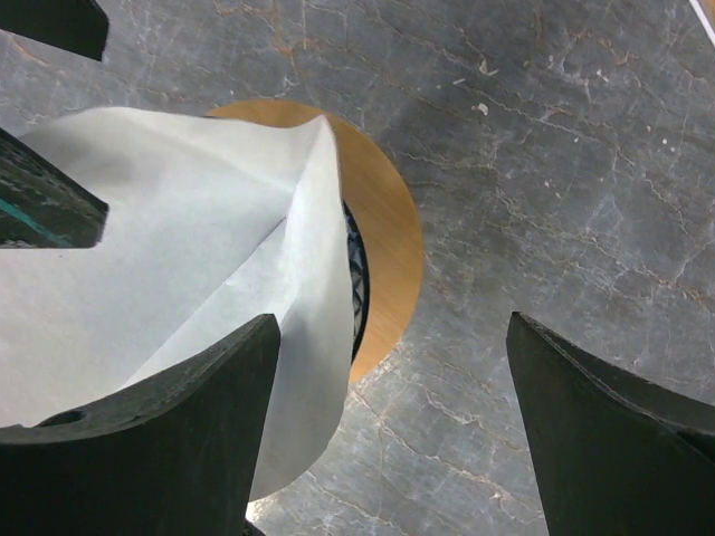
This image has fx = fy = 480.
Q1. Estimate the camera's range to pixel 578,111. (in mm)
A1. Maybe 296 mm.

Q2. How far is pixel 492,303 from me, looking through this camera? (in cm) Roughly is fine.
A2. It's 33 cm away.

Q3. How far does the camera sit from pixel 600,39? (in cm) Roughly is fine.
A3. Around 29 cm.

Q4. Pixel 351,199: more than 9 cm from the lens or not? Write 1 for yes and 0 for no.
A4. 1

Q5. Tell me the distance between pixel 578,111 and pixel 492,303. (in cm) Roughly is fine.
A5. Approximately 14 cm.

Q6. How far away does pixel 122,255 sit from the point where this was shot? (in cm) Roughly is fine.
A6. Maybe 13 cm.

